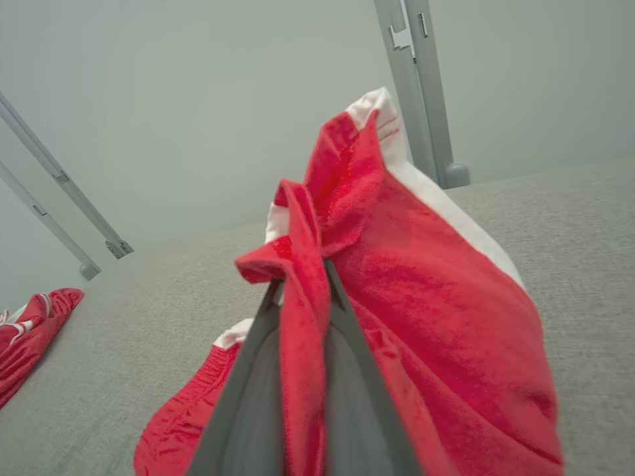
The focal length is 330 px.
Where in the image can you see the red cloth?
[432,297]

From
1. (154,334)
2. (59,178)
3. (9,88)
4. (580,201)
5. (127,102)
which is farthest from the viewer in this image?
(59,178)

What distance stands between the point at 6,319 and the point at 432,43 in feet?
2.419

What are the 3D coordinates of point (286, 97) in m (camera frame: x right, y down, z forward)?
(-0.059, -0.264, 0.610)

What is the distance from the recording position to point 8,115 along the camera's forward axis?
0.801 meters

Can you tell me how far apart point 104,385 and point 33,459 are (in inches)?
2.97

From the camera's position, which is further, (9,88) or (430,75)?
(9,88)

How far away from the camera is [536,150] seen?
0.571 metres

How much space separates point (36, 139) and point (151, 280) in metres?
0.800

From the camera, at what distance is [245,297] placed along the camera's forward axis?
307 millimetres

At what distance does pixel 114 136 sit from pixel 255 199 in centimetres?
39.6

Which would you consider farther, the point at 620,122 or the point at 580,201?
the point at 620,122

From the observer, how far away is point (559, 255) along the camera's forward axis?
225mm

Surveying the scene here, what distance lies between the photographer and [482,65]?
1.690ft

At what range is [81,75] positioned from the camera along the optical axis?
695 millimetres

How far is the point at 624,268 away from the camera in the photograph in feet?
0.662

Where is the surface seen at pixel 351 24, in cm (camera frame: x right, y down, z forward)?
(5.4, -33.7, 51.3)

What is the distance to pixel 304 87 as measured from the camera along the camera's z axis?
23.28 inches
